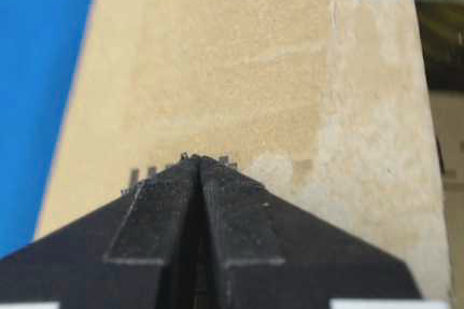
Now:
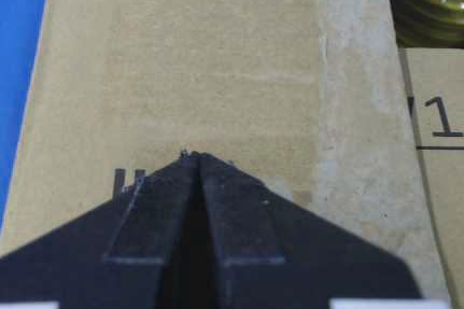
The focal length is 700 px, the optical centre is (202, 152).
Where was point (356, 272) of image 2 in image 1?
on the gripper
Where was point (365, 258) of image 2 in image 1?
on the gripper
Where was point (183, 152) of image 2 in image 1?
moved
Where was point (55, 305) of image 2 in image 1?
on the gripper
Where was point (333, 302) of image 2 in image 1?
on the gripper
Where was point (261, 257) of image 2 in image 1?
on the gripper
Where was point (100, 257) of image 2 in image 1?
on the gripper
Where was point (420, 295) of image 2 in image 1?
on the gripper
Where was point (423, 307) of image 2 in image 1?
on the gripper
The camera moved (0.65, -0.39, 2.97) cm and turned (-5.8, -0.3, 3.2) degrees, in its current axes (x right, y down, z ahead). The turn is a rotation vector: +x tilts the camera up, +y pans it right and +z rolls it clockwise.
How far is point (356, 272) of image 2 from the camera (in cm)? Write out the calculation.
Same point in image 1: it moves with the camera, so can't triangulate
Depth by eye ≈ 9.2 cm
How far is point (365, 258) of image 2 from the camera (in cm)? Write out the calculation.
Same point in image 1: it moves with the camera, so can't triangulate
Depth by eye ≈ 9.7 cm
